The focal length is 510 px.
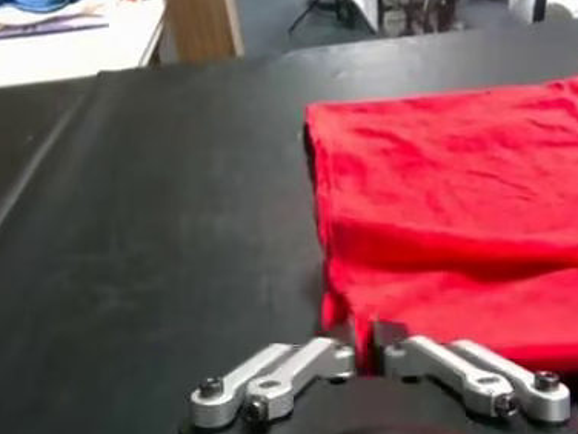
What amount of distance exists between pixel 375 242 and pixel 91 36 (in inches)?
27.70

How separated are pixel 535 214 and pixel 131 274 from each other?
27.2 cm

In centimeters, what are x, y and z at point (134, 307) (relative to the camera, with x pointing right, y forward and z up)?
(-9.3, 32.0, -5.5)

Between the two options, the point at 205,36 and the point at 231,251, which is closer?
the point at 231,251

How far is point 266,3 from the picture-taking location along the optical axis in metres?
3.896

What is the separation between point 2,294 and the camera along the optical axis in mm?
343

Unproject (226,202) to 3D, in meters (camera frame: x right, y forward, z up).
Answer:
(-0.047, 0.399, 0.011)

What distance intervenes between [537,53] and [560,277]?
402 mm

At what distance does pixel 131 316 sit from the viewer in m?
0.313

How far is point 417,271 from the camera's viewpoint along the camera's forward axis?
28.9 centimetres

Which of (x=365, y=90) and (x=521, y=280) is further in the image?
(x=365, y=90)

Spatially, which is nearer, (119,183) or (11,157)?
(119,183)

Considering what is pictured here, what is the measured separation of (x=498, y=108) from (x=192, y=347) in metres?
0.339

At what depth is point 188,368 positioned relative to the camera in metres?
0.277

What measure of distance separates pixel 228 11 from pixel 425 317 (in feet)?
3.006

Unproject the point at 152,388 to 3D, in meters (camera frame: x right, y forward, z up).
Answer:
(-0.069, 0.270, -0.088)

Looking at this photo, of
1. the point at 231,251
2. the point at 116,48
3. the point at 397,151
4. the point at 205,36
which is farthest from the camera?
the point at 205,36

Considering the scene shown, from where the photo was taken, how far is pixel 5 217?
0.419 metres

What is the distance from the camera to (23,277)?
0.355 metres

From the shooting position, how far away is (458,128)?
41.8 centimetres

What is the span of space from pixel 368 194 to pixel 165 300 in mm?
153

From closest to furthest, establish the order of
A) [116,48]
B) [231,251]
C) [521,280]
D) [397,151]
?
1. [521,280]
2. [231,251]
3. [397,151]
4. [116,48]

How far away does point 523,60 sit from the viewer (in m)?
0.552
